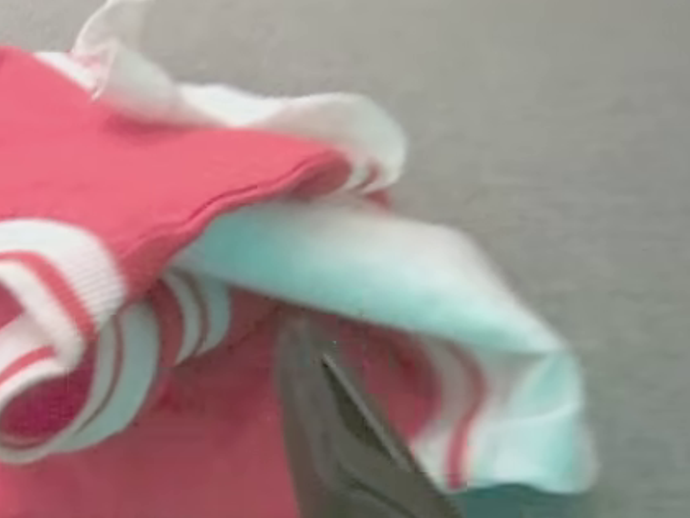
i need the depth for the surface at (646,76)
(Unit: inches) It's 12.5 inches away.
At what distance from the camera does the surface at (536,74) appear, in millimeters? Roughly 313 millimeters from the viewpoint.
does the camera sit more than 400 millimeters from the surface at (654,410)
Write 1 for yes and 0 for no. 0
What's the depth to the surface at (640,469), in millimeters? Roughly 195 millimeters from the viewpoint.
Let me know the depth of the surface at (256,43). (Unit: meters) It's about 0.322 meters away.
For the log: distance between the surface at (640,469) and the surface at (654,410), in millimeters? Roughly 17 millimeters.
